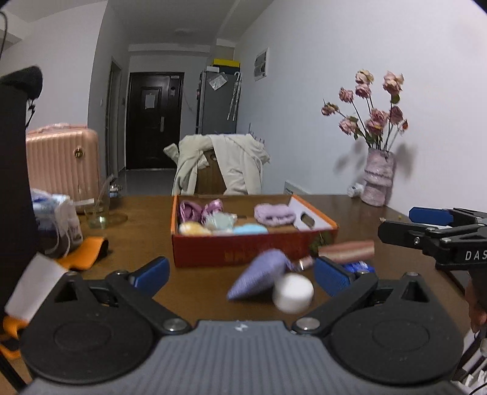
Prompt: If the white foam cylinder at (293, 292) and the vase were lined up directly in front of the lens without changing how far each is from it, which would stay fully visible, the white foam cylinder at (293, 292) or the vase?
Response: the white foam cylinder

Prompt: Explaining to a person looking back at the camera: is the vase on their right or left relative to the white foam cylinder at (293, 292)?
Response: left

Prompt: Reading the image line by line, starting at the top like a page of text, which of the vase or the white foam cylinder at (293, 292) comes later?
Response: the white foam cylinder

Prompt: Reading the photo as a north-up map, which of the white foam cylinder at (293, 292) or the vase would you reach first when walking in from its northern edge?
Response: the vase

